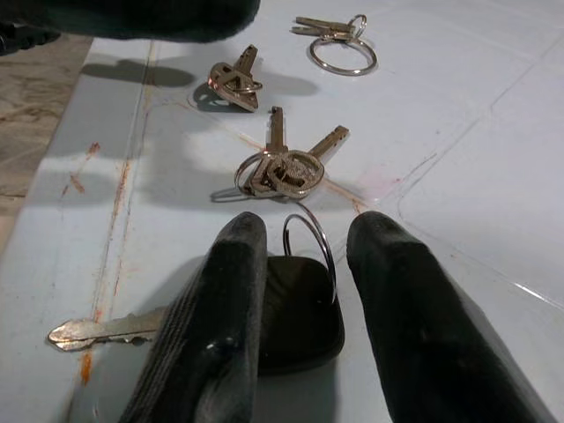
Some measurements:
Question: How much further from the lens than the silver blade near column 105, row 330 is the spot at column 243, row 60?
Answer: 87 millimetres.

Question: Does the black-fobbed key near column 295, row 314 fall at a range of less than 50 millimetres from the camera? Answer yes or no.
Answer: No.

Question: Find which of the spot at column 449, row 210 and the spot at column 59, row 255 lies farther from the camera.
Answer: The spot at column 449, row 210.

Question: Could you work out the distance between the black-fobbed key near column 295, row 314 and the silver blade near column 105, row 330?
Answer: 55 millimetres.

Question: Would you say the spot at column 33, row 219 is behind the spot at column 36, row 343, depth-wise, from the camera's view? Answer yes or no.
Answer: Yes.

Question: From this vantage point, how far off is the spot at column 157, row 302?
Answer: 111 millimetres.

